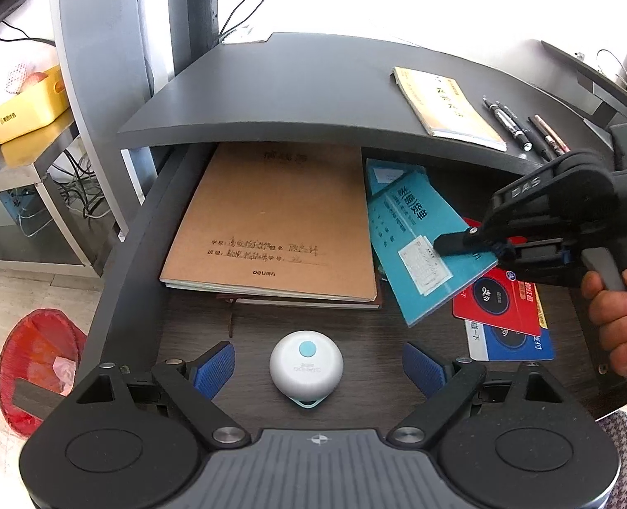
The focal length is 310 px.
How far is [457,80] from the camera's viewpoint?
0.39 metres

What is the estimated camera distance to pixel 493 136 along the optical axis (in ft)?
0.85

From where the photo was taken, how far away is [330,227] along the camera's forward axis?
1.051 feet

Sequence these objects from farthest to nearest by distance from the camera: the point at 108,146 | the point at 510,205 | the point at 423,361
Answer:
the point at 108,146 > the point at 510,205 > the point at 423,361

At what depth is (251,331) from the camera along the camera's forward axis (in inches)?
11.36

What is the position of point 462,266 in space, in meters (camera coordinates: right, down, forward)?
(0.121, 0.008, 0.232)

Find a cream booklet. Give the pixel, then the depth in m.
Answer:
[445, 101], 0.304 m

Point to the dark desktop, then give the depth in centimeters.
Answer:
(296,93), 29.2 centimeters

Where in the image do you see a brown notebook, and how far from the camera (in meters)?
[276,221], 0.318 meters

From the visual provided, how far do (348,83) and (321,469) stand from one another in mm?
364

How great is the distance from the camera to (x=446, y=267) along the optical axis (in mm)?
245

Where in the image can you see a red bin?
[36, 361]

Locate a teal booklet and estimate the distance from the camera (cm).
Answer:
(416,237), 28.7 cm

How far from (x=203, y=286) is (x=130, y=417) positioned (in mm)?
214

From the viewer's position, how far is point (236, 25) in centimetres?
49.4

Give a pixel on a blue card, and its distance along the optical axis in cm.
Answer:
[520,344], 29.0 cm

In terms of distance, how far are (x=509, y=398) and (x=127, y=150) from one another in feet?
1.12

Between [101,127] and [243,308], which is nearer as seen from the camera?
[243,308]

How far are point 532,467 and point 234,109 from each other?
31.2 cm

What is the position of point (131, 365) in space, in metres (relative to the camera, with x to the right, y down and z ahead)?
(-0.149, 0.089, 0.210)

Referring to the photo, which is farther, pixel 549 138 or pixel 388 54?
pixel 388 54

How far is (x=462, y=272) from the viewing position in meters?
0.23

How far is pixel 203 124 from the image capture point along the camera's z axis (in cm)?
24.8
